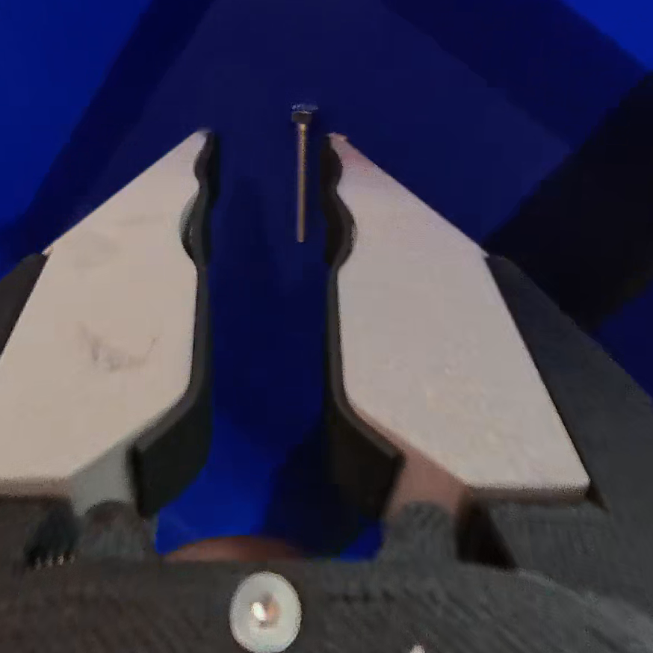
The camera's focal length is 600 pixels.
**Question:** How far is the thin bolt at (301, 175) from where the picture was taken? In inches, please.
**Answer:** Estimated at 7 inches.

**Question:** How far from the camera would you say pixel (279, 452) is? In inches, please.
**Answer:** Maybe 10 inches.

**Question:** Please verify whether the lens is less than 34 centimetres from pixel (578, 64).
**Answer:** yes

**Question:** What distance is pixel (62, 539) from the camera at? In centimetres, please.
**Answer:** 7 centimetres or so.

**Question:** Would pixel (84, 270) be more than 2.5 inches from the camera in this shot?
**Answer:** yes

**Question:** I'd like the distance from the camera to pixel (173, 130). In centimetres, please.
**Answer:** Approximately 19 centimetres.

